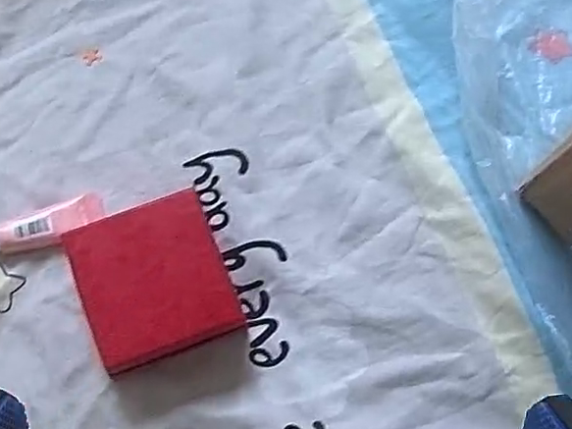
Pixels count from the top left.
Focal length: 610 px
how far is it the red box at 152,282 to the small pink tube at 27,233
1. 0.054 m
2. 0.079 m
2
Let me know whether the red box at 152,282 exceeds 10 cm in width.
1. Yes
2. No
2
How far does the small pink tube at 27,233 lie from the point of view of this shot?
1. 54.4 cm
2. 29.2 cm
2
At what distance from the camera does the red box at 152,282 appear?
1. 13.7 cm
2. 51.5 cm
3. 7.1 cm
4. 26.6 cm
4
